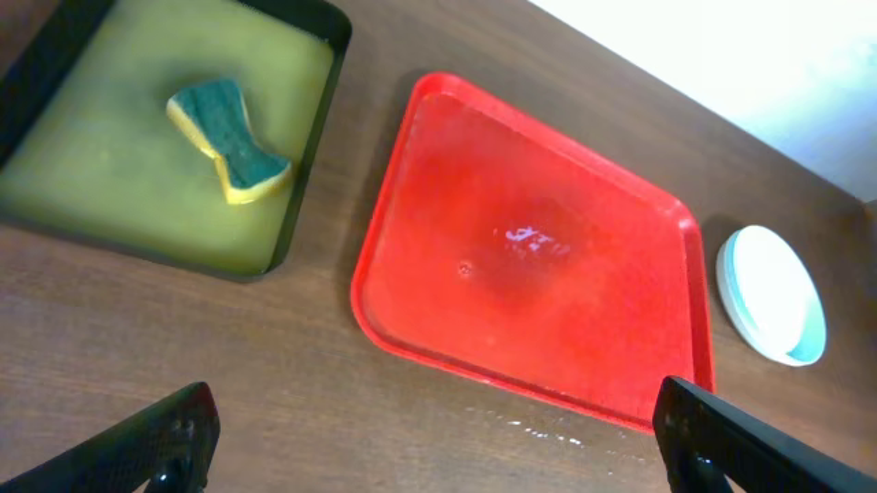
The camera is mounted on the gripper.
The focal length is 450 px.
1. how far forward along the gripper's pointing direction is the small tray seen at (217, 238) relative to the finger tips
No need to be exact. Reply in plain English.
Along the gripper's pointing direction, the small tray seen at (217, 238) lies ahead of the fingertips by 0.22 metres.
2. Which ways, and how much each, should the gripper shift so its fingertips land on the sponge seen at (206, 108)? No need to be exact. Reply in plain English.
The TCP reaches the sponge after a tool-frame translation of 0.17 metres left, 0.02 metres up and 0.27 metres forward.
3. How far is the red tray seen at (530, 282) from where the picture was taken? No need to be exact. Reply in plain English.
From where the picture was taken, the red tray seen at (530, 282) is about 0.44 metres away.
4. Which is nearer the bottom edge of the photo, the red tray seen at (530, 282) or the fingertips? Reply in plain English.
The fingertips are nearer the bottom of the photo than the red tray seen at (530, 282).
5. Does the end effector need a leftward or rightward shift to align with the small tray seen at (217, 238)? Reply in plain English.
Measured against the claw, the small tray seen at (217, 238) lies left.
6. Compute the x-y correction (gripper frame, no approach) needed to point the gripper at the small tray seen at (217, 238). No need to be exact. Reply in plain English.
In the gripper's own frame, pointing the fingers straight at the small tray seen at (217, 238) calls for a shift of 0.16 metres left and 0.06 metres down.
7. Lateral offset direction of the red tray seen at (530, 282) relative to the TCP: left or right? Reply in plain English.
The red tray seen at (530, 282) lies to the gripper's right.
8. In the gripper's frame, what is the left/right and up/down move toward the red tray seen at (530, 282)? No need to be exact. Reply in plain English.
To line the gripper up with the red tray seen at (530, 282) in its own frame, it should move 0.09 metres right and 0.15 metres down.
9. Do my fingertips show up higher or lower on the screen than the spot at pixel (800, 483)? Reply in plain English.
The fingertips are higher in the picture.
